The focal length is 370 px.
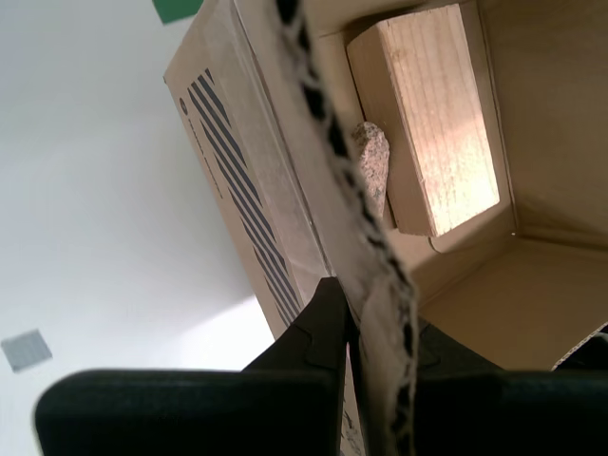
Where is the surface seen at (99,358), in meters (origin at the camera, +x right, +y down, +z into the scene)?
(-0.104, 0.062, 0.183)

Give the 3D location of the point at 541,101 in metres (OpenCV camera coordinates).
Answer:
(0.160, -0.091, 0.253)

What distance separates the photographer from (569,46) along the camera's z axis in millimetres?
227

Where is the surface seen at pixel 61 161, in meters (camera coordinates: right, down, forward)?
(-0.110, -0.031, 0.163)

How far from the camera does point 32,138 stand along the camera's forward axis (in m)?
0.157

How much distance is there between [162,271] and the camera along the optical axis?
191 millimetres

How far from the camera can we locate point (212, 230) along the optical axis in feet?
0.655

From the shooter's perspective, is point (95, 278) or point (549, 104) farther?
point (549, 104)

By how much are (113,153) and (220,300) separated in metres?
0.093

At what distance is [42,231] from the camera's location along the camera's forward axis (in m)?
0.164

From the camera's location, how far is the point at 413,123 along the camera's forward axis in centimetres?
20.1

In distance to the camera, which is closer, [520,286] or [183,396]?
[183,396]

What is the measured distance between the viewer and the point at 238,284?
0.213 m

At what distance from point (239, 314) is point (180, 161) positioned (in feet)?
0.300

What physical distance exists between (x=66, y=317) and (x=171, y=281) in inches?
1.94

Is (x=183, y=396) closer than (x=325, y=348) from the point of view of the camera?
Yes

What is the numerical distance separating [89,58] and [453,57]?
0.184 metres

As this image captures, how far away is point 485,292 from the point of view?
0.262 m

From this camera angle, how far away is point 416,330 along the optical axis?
2.68 inches

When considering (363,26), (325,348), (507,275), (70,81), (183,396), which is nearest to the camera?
(183,396)

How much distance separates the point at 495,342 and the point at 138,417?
9.06 inches

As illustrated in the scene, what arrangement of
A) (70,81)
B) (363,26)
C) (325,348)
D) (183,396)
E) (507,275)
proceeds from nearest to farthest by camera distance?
(183,396) → (325,348) → (70,81) → (363,26) → (507,275)

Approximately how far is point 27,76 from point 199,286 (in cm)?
12.0
